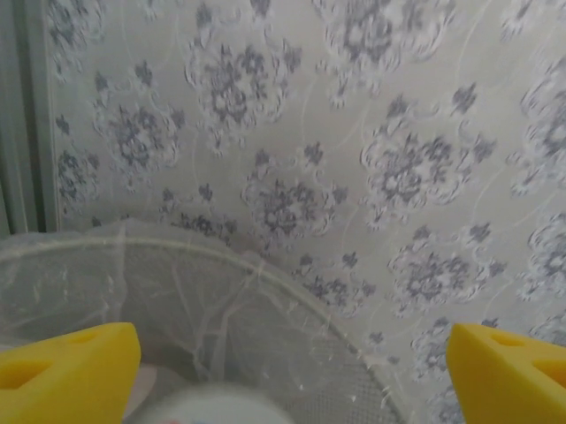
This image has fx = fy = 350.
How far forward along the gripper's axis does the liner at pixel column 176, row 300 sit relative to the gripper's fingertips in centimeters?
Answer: 10.2 centimeters
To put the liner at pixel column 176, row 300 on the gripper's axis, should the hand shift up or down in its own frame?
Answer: Down
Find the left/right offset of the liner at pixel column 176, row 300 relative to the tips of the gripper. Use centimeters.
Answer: Left: 7.2 centimeters
